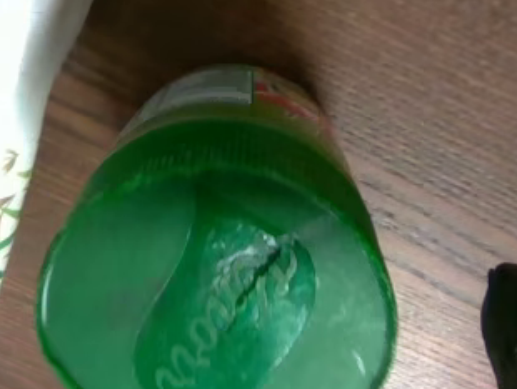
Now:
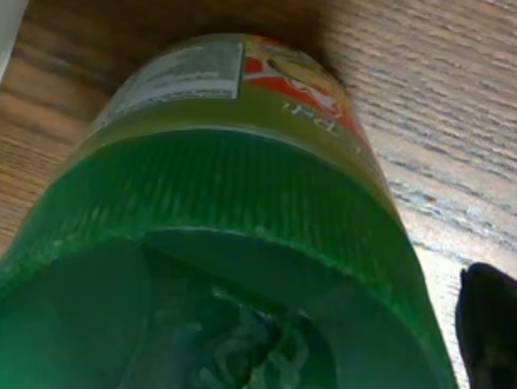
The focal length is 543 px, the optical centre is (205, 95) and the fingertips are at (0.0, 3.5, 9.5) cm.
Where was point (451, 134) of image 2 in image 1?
[408, 161]
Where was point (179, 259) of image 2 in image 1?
[218, 193]
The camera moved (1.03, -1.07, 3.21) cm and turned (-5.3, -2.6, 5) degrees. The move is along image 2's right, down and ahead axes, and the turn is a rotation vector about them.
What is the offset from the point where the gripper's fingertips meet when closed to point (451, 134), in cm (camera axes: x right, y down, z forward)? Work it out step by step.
Same point in image 1: (408, 161)
Lens distortion: small
With the camera's turn undone = (408, 161) rotated by (5.3, 2.6, -5) degrees = (438, 92)
Parallax in y = 92 - 134 = -42 px
Pixels from centre = 92 - 95 = -3 px
Depth = (focal length × move down - pixels from centre × move ahead) / parallax = (543 × (-1.07) - (-3) × 3.21) / (-42) = (-581.01 - (-9.63)) / (-42) = -571.38 / (-42) = 13.6 cm
Right of the camera = (x - centre x) × depth / focal length = (451 - 205) × 13.6 / 543 = 6.2 cm
Down from the camera = (y - centre y) × depth / focal length = (134 - 95) × 13.6 / 543 = 1.0 cm
Offset = (right, down, depth) - fingertips = (6.2, 1.0, 13.6) - (0.0, 3.5, 9.5) = (6.2, -2.5, 4.1) cm
Would the fingertips close on that exact spot? no
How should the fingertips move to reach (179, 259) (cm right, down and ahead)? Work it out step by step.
Same point in image 1: (218, 193)
Lens distortion: small
With the camera's turn undone = (218, 193) rotated by (5.3, 2.6, -5) degrees = (249, 140)
Parallax in y = 140 - 259 = -119 px
Pixels from centre = 140 - 95 = 45 px
Depth = (focal length × move down - pixels from centre × move ahead) / parallax = (543 × (-1.07) - 45 × 3.21) / (-119) = (-581.01 - 144.45) / (-119) = -725.46 / (-119) = 6.1 cm
Right of the camera = (x - centre x) × depth / focal length = (179 - 205) × 6.1 / 543 = -0.3 cm
Down from the camera = (y - centre y) × depth / focal length = (259 - 95) × 6.1 / 543 = 1.8 cm
Offset = (right, down, depth) - fingertips = (-0.3, 1.8, 6.1) - (0.0, 3.5, 9.5) = (-0.3, -1.7, -3.4) cm
Would the fingertips close on that exact spot? no
